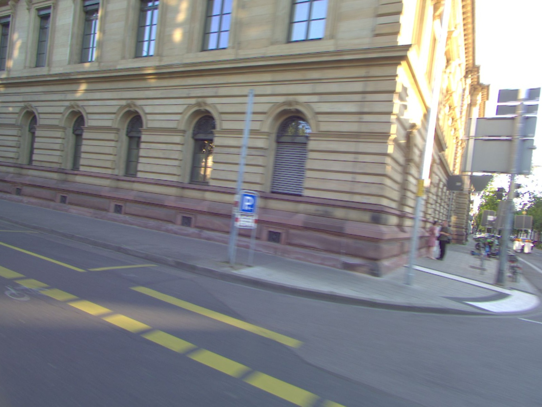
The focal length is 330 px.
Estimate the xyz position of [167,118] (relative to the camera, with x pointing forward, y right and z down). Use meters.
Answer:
(12.50, -3.80, -3.01)

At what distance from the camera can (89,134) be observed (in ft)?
46.9

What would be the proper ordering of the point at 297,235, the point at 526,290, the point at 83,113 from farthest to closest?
the point at 83,113
the point at 526,290
the point at 297,235

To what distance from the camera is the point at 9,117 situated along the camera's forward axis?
675 inches

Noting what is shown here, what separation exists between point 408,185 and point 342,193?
143 inches

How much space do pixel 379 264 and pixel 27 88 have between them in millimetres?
17915

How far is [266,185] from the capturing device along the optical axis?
10.8 m

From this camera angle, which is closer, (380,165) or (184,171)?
(380,165)

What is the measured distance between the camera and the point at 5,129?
17264mm

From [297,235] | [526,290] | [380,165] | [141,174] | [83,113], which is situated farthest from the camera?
[83,113]

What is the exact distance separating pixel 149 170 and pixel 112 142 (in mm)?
2381

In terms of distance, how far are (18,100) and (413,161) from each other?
18.4 meters

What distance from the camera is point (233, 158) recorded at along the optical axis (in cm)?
1103

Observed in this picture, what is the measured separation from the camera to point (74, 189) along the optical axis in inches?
562

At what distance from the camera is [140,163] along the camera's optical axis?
12963 mm

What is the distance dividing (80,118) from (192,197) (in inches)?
295

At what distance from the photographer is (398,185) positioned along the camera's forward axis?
10.3 meters

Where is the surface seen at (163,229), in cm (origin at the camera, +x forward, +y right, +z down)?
(1194, -381, 88)

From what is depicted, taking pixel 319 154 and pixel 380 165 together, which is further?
pixel 319 154

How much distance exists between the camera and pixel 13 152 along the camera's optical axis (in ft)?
55.3

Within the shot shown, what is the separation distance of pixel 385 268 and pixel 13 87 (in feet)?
63.1

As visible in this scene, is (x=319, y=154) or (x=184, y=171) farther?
(x=184, y=171)

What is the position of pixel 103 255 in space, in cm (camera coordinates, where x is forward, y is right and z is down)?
(791, -393, 118)
